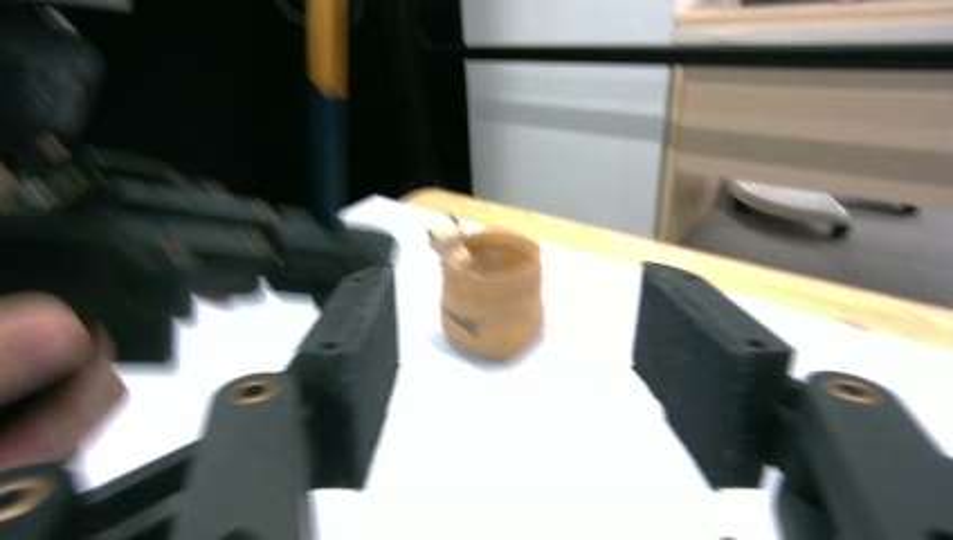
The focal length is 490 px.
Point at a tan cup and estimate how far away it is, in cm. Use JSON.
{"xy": [491, 309], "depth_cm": 33.9}
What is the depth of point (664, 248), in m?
0.529
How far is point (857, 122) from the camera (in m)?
1.134
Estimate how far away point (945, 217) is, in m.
1.682
